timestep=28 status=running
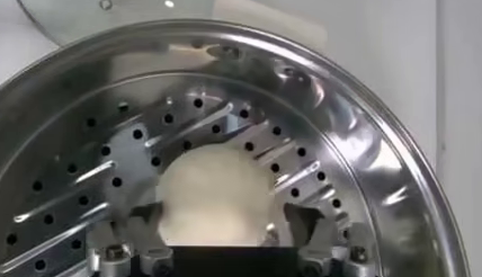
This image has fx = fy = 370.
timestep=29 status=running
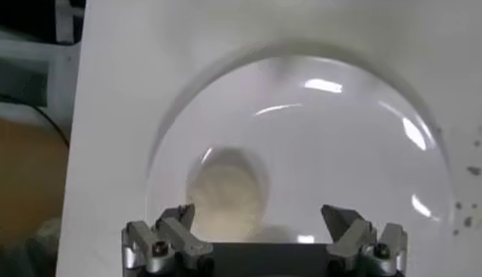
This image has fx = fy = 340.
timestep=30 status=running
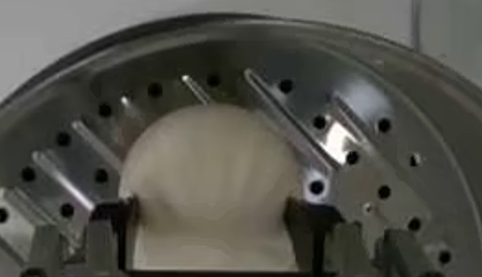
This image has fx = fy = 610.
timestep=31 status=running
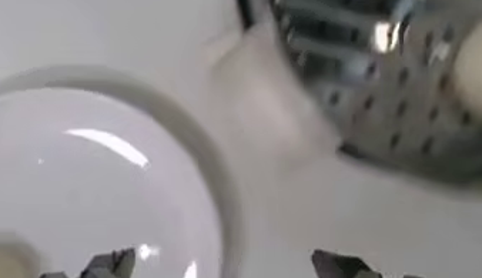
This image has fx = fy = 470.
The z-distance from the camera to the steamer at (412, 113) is 34.4 cm.
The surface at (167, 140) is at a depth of 43.6 cm.
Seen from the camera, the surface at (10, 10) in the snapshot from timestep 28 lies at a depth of 39.3 cm.
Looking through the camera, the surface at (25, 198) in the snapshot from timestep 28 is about 22.9 cm away.
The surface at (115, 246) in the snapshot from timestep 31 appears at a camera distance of 45.5 cm.
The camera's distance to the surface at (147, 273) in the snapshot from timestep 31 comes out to 46.0 cm.
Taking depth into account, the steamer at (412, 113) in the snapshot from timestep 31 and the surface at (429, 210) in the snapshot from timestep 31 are 20.4 cm apart.
